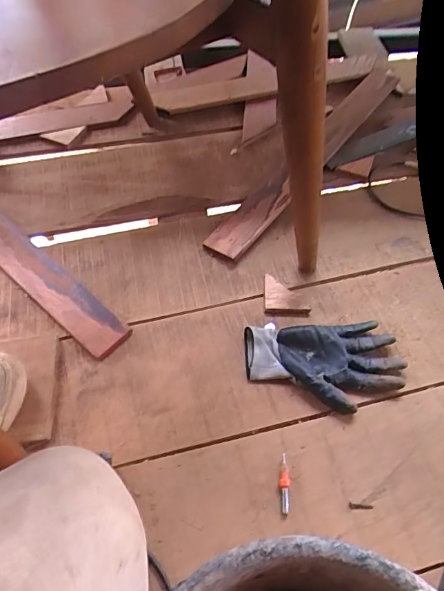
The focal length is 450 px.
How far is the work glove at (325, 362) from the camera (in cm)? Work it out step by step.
Opposite edges: (245, 371), (407, 366)
Physical span ≈ 22.3 cm
Span in the image = sqrt((407 - 245)^2 + (371 - 366)^2) = 162 px
Distance = focal length * physical span / span in the image = 450 * 22.3 / 162 = 61.9 cm
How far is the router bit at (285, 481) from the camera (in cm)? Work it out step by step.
Opposite edges: (284, 453), (284, 517)
Physical span ≈ 7.7 cm
Span in the image = 517 - 453 = 64 px
Distance = focal length * physical span / span in the image = 450 * 7.7 / 64 = 54.1 cm
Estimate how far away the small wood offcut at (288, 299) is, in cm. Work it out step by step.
Opposite edges: (264, 308), (310, 308)
Physical span ≈ 7.2 cm
Span in the image = 310 - 264 = 46 px
Distance = focal length * physical span / span in the image = 450 * 7.2 / 46 = 70.4 cm
